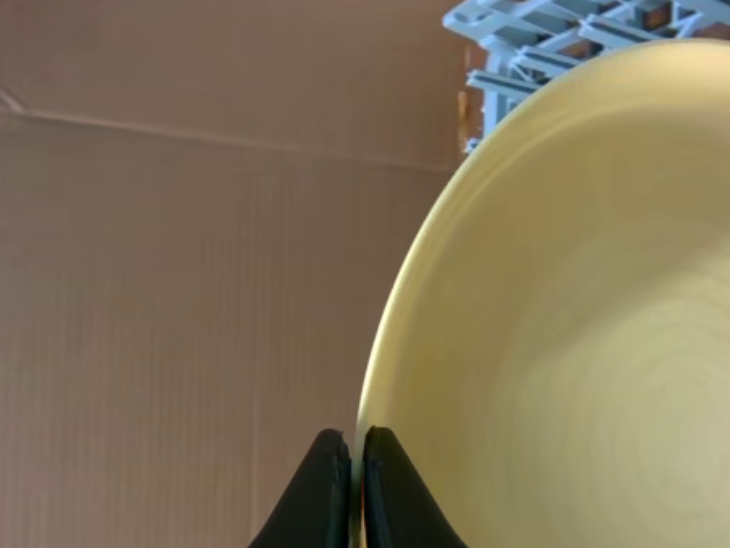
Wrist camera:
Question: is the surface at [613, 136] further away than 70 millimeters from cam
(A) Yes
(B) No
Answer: (A)

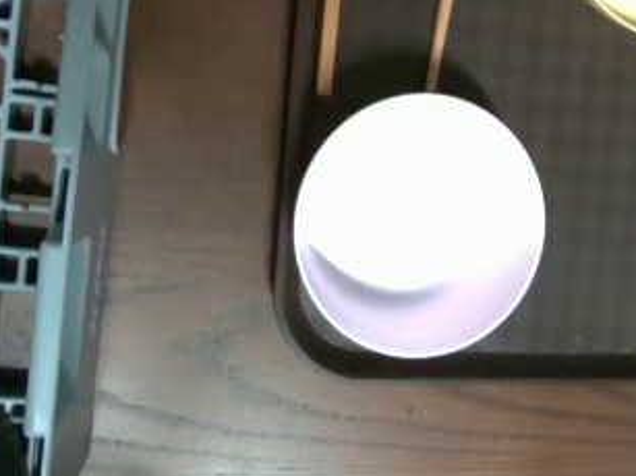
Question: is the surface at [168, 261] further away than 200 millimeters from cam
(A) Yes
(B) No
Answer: (A)

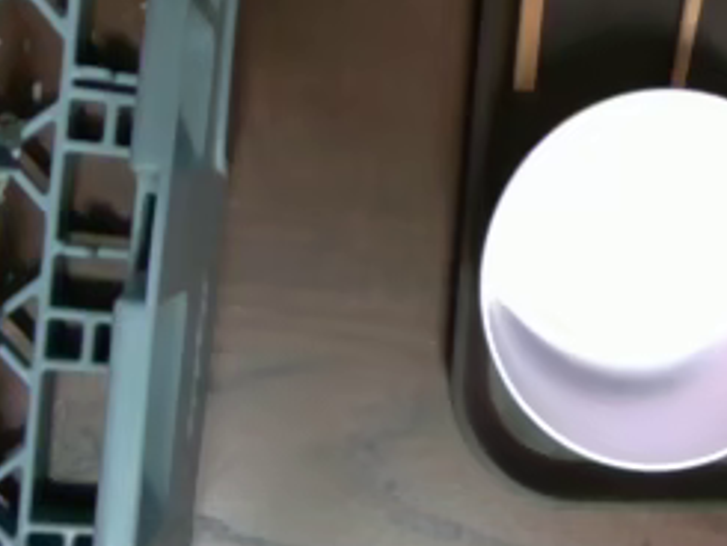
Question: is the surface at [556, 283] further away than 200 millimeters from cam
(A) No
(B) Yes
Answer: (B)

